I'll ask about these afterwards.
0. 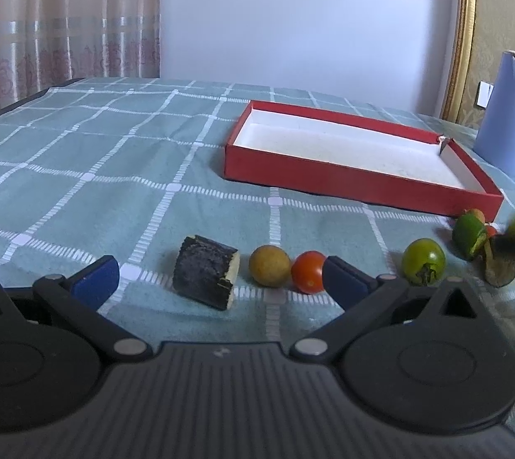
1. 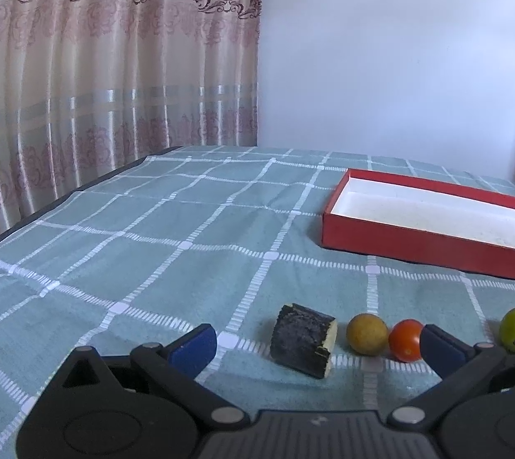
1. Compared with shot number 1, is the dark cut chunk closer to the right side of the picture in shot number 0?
no
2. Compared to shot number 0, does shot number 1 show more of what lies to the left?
yes
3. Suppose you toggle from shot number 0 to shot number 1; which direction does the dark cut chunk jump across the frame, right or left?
right
